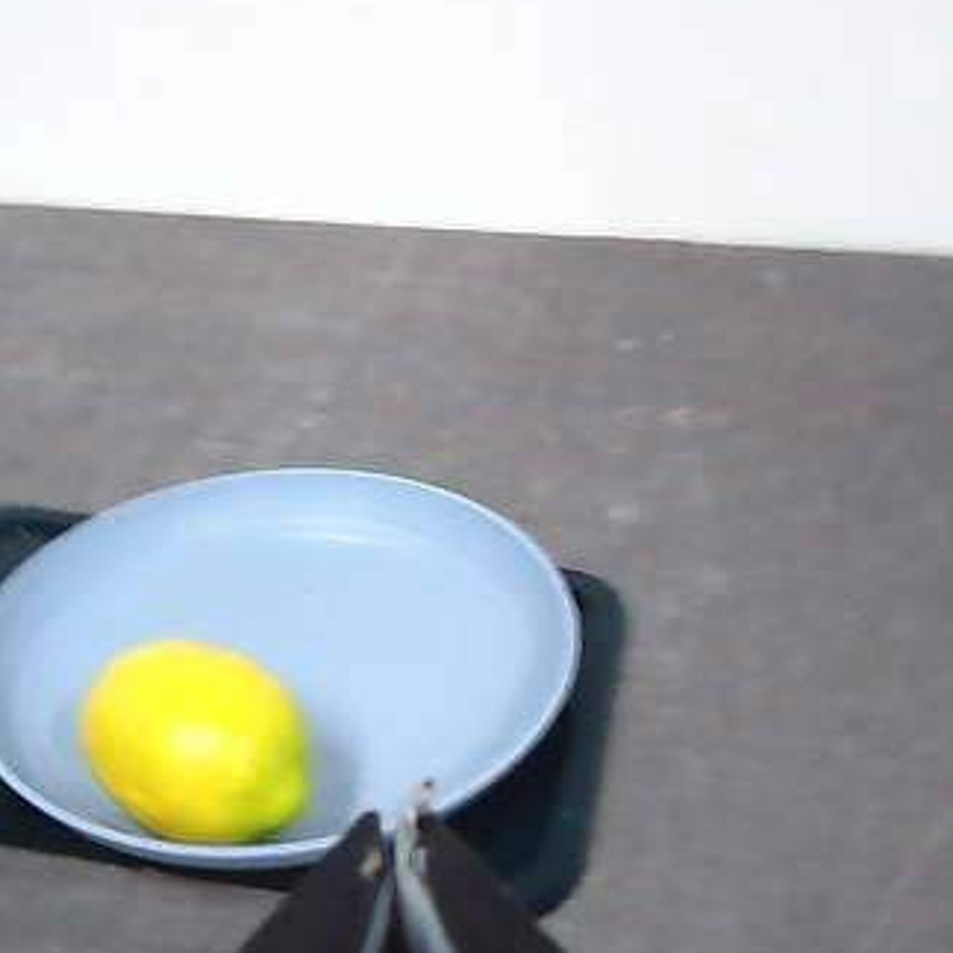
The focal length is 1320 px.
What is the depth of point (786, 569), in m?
0.52
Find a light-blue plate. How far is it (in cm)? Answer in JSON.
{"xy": [410, 616], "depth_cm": 47.8}
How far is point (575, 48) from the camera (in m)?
0.72
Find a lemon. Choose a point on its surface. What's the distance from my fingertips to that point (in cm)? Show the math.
Where the fingertips would meet: at (407, 908), depth ≈ 12.3 cm
Lemon: at (192, 739), depth ≈ 36.7 cm
Forward = object depth − fingertip depth = 36.7 − 12.3 = 24.4 cm
Right of the fingertips ≈ -5.8 cm
Down from the fingertips ≈ 1.2 cm
Total distance = √(forward² + right² + down²) = √(24.4² + (-5.8)² + 1.2²) = 25.1 cm
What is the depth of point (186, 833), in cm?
37.0
